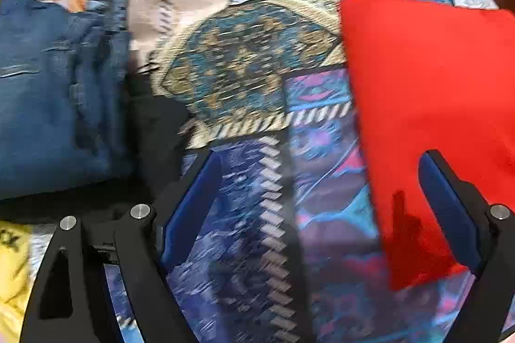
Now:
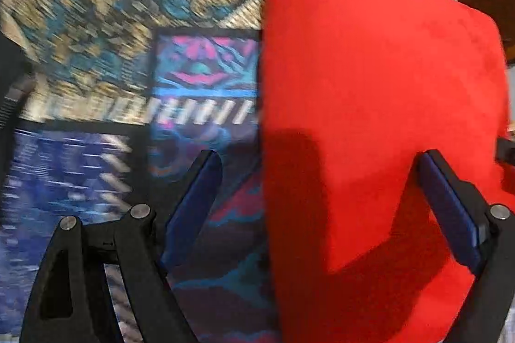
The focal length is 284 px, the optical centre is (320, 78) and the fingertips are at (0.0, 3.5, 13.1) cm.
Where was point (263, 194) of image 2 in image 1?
[364, 155]
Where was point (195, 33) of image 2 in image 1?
[307, 72]
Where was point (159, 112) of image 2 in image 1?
[294, 119]
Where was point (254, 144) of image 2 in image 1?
[355, 126]
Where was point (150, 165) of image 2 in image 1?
[292, 148]
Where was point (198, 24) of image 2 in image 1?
[306, 67]
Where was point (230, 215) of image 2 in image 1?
[346, 169]
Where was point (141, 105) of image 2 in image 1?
[281, 118]
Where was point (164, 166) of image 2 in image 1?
[301, 147]
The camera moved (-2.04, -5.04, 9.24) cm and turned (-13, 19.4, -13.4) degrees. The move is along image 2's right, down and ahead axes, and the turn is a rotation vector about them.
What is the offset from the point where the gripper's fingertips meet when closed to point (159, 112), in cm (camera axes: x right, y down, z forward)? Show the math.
Match in image 1: (294, 119)
Lens distortion: large, but it mostly cancels out here
Corrected for the turn = (294, 119) rotated by (13, -19.4, 13.4) degrees = (189, 35)
Shift in y = 35 - 112 = -77 px
Pixels from centre = 35 - 78 = -43 px
Depth = (focal length * move down - pixels from centre * move ahead) / shift = (284 * (-5.04) - (-43) * 9.24) / (-77) = (-1431.36 - (-397.32)) / (-77) = -1034.04 / (-77) = 13.4 cm
Right of the camera: about -8.6 cm
Down from the camera: about 1.8 cm
From the fingertips = (right, down, depth) - fingertips = (-8.6, 1.8, 13.4) - (0.0, 3.5, 13.1) = (-8.6, -1.7, 0.3) cm
Would the fingertips close on that exact spot? no
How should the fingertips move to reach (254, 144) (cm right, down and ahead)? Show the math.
Match in image 1: (355, 126)
Lens distortion: small
Corrected for the turn = (355, 126) rotated by (13, -19.4, 13.4) degrees = (254, 57)
Shift in y = 57 - 144 = -87 px
Pixels from centre = 57 - 78 = -21 px
Depth = (focal length * move down - pixels from centre * move ahead) / shift = (284 * (-5.04) - (-21) * 9.24) / (-87) = (-1431.36 - (-194.04)) / (-87) = -1237.32 / (-87) = 14.2 cm
Right of the camera: about -3.4 cm
Down from the camera: about 3.5 cm
From the fingertips = (right, down, depth) - fingertips = (-3.4, 3.5, 14.2) - (0.0, 3.5, 13.1) = (-3.4, 0.0, 1.1) cm
Would the fingertips close on that exact spot? maybe
